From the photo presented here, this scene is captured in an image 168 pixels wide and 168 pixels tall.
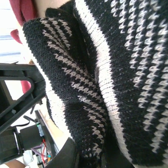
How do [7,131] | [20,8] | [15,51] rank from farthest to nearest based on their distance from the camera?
[15,51] → [7,131] → [20,8]

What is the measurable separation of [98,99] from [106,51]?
1.01 inches

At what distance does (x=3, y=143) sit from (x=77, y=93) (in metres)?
0.402

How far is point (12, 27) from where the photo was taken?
1.830 ft

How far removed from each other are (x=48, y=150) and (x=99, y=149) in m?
0.359

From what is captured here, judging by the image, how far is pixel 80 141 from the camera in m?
0.062

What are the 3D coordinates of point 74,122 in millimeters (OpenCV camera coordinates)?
(-4, 18, 65)

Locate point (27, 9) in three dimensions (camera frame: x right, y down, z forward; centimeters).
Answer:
(-7.5, -9.9, 18.3)

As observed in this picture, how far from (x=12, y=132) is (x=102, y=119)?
40.9cm

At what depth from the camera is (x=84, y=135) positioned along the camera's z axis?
0.062 m

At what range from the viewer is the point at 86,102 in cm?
7.1

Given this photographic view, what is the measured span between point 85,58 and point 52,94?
0.094 feet

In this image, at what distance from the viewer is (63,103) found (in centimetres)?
7.2

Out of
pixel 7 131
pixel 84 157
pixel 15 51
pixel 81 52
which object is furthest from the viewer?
pixel 15 51

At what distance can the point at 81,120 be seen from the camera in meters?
0.065

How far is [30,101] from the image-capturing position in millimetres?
95

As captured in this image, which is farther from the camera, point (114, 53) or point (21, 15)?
point (21, 15)

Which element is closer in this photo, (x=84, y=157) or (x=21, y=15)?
(x=84, y=157)

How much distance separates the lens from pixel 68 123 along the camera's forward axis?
6.7 centimetres

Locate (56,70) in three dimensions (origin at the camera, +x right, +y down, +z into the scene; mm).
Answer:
(-13, -6, 66)

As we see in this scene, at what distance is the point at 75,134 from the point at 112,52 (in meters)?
0.041

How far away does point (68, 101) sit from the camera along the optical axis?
71 mm

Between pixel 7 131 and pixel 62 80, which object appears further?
pixel 7 131
